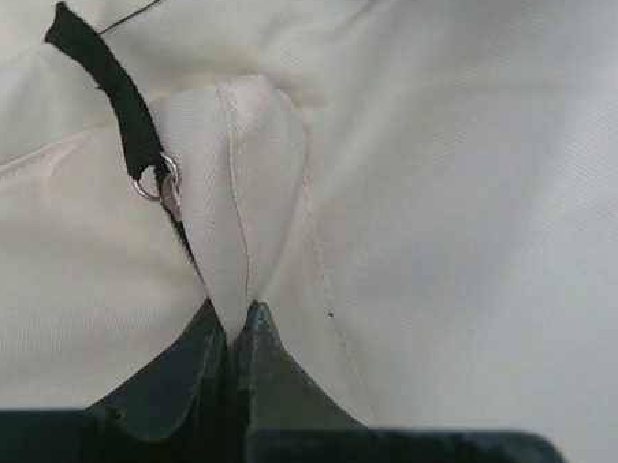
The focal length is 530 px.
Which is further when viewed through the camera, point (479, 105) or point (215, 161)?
point (479, 105)

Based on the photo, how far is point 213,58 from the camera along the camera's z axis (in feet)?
0.511

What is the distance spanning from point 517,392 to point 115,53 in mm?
159

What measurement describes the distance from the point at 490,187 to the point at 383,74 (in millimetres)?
46

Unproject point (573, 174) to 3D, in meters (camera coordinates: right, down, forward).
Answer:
(0.078, -0.017, 0.163)

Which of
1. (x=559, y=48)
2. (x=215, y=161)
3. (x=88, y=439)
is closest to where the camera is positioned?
(x=88, y=439)

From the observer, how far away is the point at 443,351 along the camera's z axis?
0.165 metres

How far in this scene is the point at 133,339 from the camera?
15.7 cm

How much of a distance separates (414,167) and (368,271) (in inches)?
1.35

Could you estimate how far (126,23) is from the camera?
0.153 m

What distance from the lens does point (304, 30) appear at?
0.153m

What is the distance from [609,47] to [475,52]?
0.038 m

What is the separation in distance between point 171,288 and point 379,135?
7.8 centimetres

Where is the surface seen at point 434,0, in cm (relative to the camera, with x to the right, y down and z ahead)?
(3.7, -6.9, 16.0)

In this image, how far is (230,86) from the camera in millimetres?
149

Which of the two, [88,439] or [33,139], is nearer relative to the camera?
[88,439]

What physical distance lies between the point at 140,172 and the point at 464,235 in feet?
0.315

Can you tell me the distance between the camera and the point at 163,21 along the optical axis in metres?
0.152

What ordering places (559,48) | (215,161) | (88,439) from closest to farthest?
(88,439), (215,161), (559,48)

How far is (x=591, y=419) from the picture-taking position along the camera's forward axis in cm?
17.1

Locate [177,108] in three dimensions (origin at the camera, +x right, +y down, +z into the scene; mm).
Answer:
(-36, -34, 143)

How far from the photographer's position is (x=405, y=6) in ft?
0.522

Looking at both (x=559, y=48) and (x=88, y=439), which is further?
(x=559, y=48)
